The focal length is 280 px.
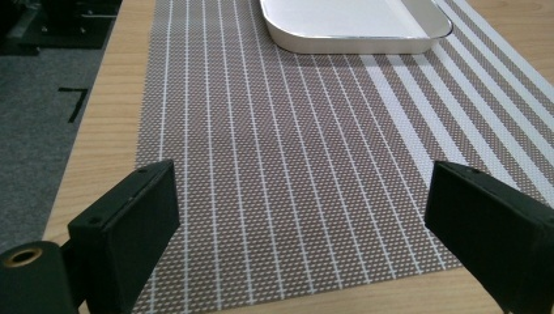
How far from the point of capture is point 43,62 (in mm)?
1065

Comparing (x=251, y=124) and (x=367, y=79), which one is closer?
(x=251, y=124)

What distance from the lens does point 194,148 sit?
0.497ft

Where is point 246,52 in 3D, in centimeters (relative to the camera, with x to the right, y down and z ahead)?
(-2.2, -7.4, 20.1)

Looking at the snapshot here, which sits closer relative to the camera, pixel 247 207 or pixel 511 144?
pixel 247 207

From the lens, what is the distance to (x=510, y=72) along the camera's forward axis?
226 millimetres

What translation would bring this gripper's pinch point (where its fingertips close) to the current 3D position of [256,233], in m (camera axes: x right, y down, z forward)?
(-0.019, 0.027, 0.016)

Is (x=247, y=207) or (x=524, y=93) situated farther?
(x=524, y=93)

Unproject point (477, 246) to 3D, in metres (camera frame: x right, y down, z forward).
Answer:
(0.052, 0.023, 0.073)

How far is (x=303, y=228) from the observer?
0.438 ft

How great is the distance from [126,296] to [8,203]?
97.8 cm

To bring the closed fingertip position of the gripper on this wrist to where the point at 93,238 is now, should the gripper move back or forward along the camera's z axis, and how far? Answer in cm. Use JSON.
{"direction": "back", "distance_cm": 5.6}

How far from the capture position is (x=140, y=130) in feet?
0.507

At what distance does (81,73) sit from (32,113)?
22.3 cm

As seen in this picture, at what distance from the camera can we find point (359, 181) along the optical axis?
0.151 meters

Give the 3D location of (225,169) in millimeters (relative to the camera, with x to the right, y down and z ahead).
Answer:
(-27, 6, 146)

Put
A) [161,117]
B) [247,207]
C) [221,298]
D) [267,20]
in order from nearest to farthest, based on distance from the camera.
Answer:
[221,298]
[247,207]
[161,117]
[267,20]

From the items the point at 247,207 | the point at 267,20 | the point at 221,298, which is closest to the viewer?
the point at 221,298

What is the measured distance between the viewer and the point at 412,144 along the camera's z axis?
0.170 metres

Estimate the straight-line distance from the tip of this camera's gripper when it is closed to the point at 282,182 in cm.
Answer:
3.3

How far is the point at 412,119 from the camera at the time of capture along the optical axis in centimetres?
18.2

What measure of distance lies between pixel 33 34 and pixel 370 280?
4.983 feet

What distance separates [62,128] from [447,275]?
1.104 metres

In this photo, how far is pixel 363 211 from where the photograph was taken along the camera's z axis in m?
0.142

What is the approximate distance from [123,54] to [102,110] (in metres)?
0.050

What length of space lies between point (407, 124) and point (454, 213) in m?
0.109

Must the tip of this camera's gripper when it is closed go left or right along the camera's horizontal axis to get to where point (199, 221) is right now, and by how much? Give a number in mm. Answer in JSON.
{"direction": "left", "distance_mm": 45}
